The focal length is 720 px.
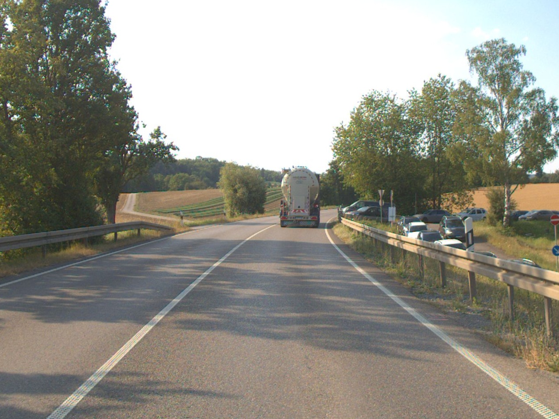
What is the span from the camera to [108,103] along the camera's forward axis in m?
29.3

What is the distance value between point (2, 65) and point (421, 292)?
19.2 m

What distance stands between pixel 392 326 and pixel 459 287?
452 cm

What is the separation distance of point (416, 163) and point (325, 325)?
2843 inches

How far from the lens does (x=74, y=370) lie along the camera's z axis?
6543 millimetres

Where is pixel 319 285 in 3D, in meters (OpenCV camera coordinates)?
(0.74, 1.34, 13.35)

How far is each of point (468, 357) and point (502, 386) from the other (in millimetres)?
1241

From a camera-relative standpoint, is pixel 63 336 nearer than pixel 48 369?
No

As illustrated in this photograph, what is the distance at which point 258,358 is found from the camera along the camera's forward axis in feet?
23.4

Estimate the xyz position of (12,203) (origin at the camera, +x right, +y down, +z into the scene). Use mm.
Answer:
(-9400, -223, 25366)

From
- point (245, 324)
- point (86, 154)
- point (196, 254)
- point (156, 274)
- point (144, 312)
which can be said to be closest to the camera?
point (245, 324)

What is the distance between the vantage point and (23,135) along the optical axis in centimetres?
3045

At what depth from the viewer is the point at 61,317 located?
9.67 m

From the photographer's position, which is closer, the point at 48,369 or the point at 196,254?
the point at 48,369

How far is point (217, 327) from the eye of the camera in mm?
8779

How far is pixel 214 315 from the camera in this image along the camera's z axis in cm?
977

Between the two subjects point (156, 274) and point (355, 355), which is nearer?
point (355, 355)

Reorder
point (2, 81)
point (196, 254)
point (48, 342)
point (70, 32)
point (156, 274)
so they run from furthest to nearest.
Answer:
point (70, 32), point (2, 81), point (196, 254), point (156, 274), point (48, 342)

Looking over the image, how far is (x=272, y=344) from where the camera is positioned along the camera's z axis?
7.81m

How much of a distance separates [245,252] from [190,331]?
13.8 metres

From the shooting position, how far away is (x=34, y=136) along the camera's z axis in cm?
2848

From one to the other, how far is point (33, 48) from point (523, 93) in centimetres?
4416

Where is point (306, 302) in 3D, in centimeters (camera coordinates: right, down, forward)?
(41, 136, 1111)
